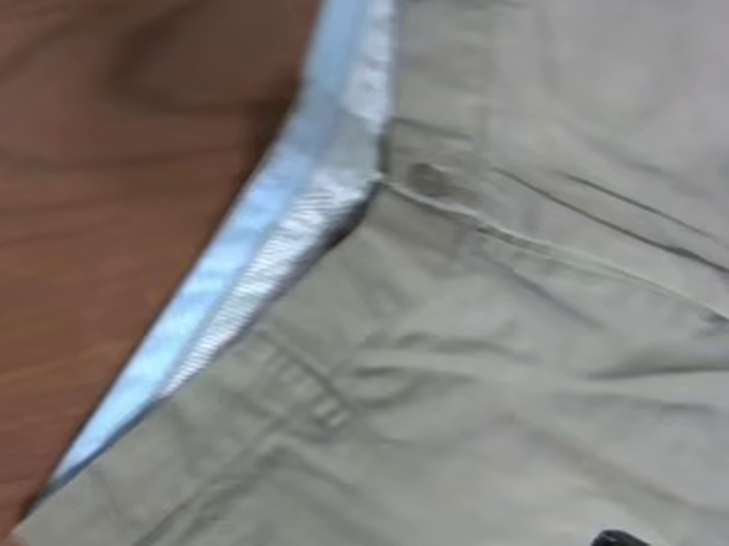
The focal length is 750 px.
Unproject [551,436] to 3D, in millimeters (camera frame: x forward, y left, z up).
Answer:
(318, -73, -66)

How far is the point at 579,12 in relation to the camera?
347 mm

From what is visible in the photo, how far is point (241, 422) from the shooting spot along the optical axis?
308 mm

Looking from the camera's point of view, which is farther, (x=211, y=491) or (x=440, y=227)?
(x=440, y=227)

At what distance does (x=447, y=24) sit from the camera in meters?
0.341

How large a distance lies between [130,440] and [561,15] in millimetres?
258

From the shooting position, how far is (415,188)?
329 mm

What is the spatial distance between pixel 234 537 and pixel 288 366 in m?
0.074

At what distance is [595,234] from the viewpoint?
0.332 m

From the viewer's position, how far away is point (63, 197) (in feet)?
1.033

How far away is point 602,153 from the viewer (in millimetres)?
338

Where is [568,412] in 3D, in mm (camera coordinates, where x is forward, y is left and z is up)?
(320, -80, -57)

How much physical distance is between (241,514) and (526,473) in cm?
11.6

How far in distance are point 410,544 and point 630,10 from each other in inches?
9.55

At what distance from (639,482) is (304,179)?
0.182 m

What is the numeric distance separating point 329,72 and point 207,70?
54 mm

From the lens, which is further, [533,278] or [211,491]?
[533,278]

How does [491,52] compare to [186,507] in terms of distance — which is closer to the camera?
[186,507]

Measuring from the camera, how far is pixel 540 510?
31.3 cm

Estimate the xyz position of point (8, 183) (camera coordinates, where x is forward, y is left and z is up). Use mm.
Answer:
(313, 158, 40)

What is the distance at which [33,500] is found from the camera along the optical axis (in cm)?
29.5
